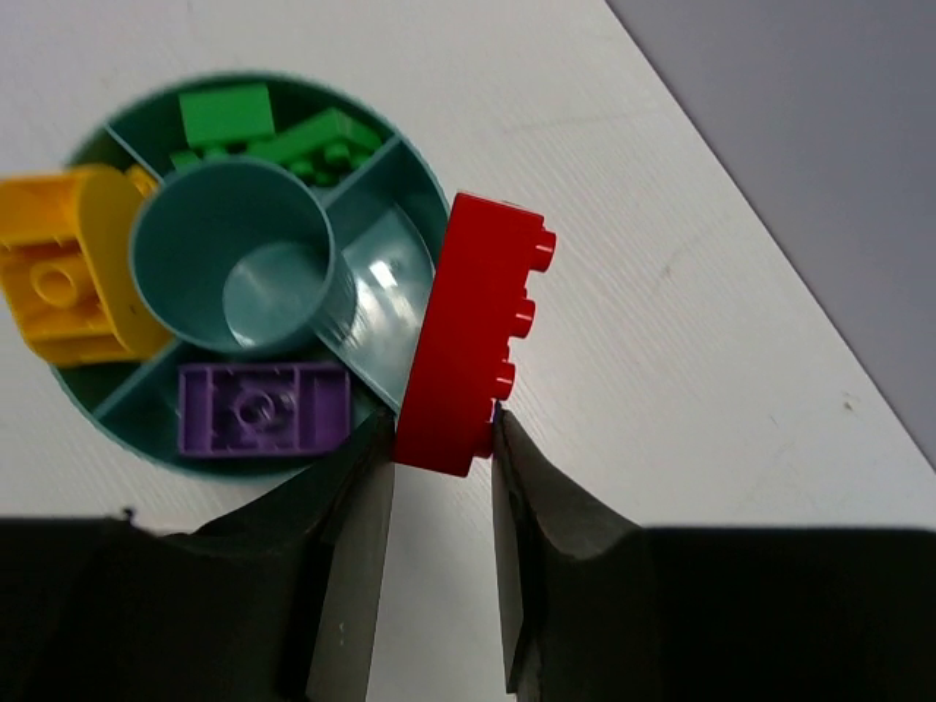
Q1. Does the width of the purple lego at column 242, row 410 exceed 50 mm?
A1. No.

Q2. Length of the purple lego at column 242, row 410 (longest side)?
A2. Approximately 59 mm.

